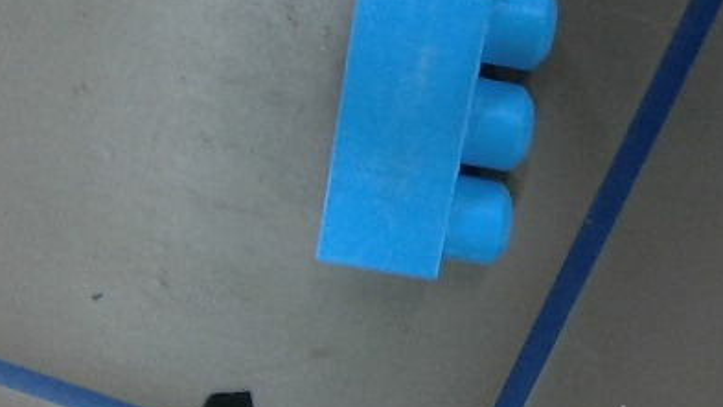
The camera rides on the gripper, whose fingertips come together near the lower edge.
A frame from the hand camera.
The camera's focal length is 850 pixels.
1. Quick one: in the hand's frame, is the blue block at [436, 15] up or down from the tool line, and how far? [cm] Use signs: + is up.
+7.1
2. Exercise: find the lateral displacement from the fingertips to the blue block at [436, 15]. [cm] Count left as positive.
+1.8
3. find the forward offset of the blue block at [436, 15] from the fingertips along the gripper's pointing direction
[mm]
87
